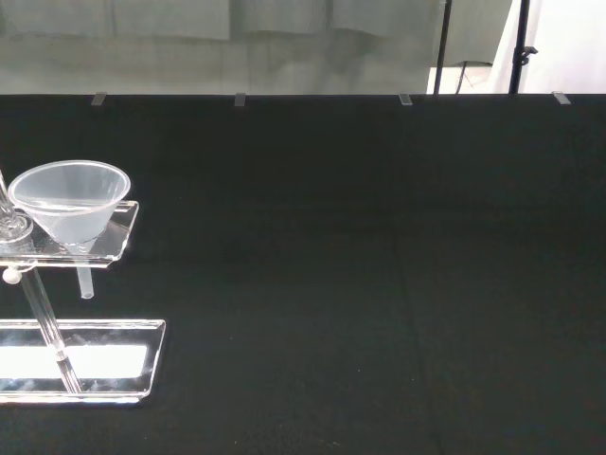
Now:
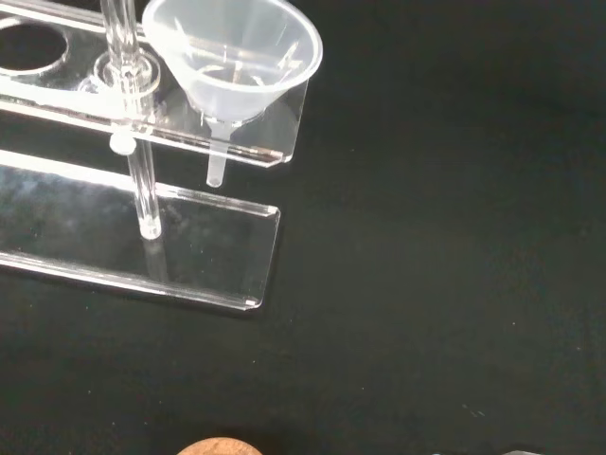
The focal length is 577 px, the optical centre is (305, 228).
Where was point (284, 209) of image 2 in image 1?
[170, 321]
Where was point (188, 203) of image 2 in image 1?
[89, 330]
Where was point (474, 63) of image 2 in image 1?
[318, 190]
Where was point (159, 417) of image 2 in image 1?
out of view
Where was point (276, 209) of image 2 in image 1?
[162, 322]
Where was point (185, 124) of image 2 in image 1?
[47, 252]
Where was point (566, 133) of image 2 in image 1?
[392, 224]
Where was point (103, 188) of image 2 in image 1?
[24, 333]
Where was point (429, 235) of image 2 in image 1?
[287, 316]
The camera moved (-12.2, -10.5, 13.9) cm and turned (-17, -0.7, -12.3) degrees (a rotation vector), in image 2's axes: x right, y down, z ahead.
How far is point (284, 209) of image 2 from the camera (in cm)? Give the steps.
Match in image 1: (170, 321)
Lens distortion: small
Corrected for the turn = (170, 321) rotated by (17, 0.7, 12.3) degrees = (179, 119)
Parallax in x = 179 − 284 = -105 px
Pixels from centre = 179 − 305 = -126 px
Depth = (focal length × move right − pixels from centre × move ahead) / parallax = (577 × (-12.2) − (-126) × 13.9) / (-105) = (-7039.4 − (-1751.4)) / (-105) = -5288 / (-105) = 50.4 cm
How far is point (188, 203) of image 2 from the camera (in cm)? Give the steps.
Match in image 1: (89, 330)
Lens distortion: small
Corrected for the turn = (89, 330) rotated by (17, 0.7, 12.3) degrees = (98, 111)
Parallax in y = 111 − 203 = -92 px
Pixels from centre = 111 − 228 = -117 px
Depth = (focal length × move down − pixels from centre × move ahead) / parallax = (577 × (-10.5) − (-117) × 13.9) / (-92) = (-6058.5 − (-1626.3)) / (-92) = -4432.2 / (-92) = 48.2 cm
